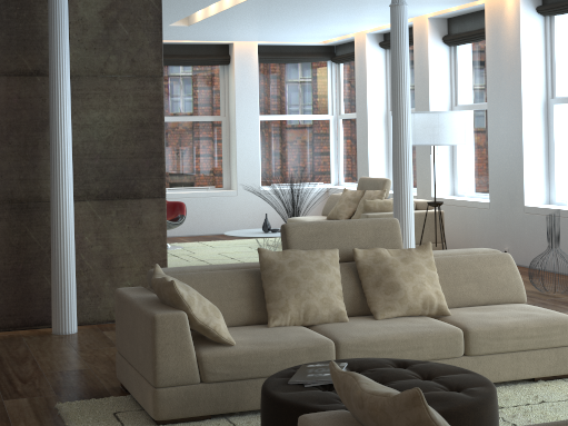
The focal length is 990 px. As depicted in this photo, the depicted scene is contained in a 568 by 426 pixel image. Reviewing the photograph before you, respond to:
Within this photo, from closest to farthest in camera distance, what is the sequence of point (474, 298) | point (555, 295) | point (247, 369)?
point (247, 369), point (474, 298), point (555, 295)

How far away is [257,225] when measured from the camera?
15634mm

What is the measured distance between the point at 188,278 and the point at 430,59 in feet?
25.6

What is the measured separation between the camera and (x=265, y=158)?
16.0m

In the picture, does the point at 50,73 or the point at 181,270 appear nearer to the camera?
the point at 181,270

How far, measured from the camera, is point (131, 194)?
8.03m

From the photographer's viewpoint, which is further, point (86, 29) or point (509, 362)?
point (86, 29)

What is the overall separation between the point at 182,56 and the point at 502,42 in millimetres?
5793

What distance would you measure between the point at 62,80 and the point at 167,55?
7850 millimetres

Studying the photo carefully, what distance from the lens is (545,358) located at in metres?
5.86

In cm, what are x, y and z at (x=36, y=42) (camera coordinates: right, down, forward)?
(-197, -134, 767)

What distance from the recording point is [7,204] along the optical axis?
7675 mm

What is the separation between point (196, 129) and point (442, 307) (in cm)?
1002

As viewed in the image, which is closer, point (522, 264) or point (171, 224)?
point (522, 264)

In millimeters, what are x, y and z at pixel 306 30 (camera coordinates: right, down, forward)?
(316, -2578, 13820)

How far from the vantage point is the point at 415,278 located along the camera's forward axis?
19.6 feet

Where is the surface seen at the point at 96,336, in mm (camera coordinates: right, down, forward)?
(-1422, 930, 7501)

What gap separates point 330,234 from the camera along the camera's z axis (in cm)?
611

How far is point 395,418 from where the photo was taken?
280cm

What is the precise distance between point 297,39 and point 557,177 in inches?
214

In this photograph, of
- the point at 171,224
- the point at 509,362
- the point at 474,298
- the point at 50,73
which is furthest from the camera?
the point at 171,224

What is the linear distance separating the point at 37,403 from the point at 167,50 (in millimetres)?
10243

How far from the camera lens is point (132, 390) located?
549cm
